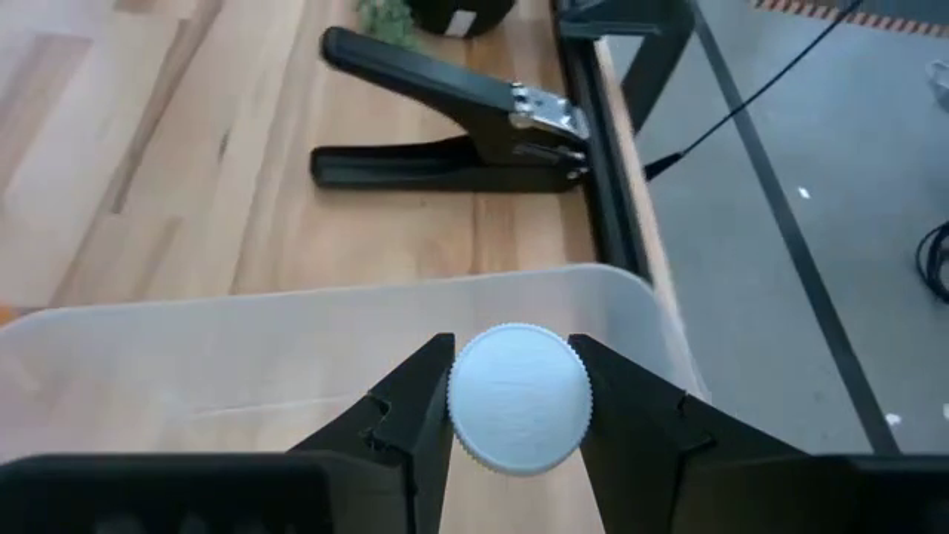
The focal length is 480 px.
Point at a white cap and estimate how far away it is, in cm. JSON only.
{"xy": [519, 383], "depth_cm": 8.3}
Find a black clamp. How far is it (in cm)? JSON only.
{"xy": [519, 155], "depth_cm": 24.5}
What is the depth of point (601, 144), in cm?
27.2
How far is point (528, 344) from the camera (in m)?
0.086
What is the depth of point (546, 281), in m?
0.153
